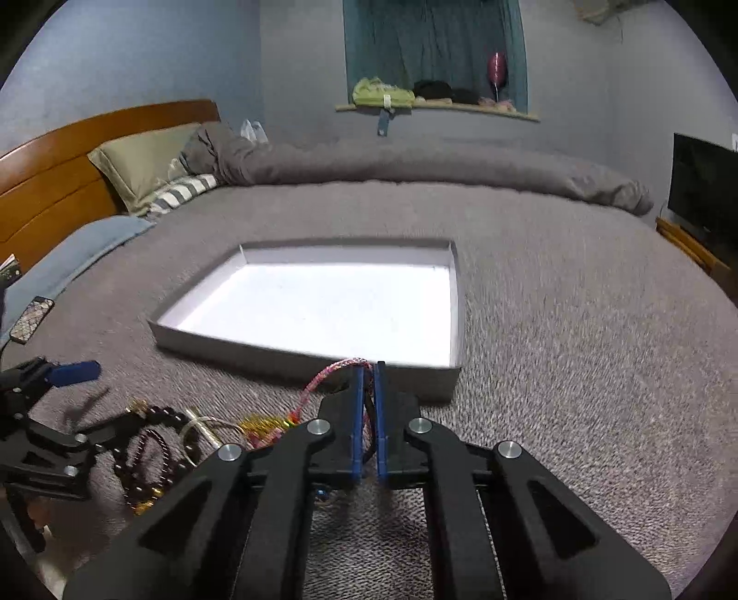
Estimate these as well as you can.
(1) Give the depth of pixel (562, 133) relative to the camera. (in centimetres) Just the number.
Solution: 150.4
(2) Report the depth value at pixel (577, 322). (in centimetres) Just the number.
Solution: 21.6
(3) Where along the depth axis is pixel (546, 268), counting from the camera (centimetres)? Just the number.
Solution: 30.9
(4) Measure pixel (577, 322) to pixel (421, 516), straight line. (in centimetres) Just the number.
Solution: 22.2
(5) Between pixel (421, 516) and pixel (157, 199), which is at greater depth?
Solution: pixel (157, 199)
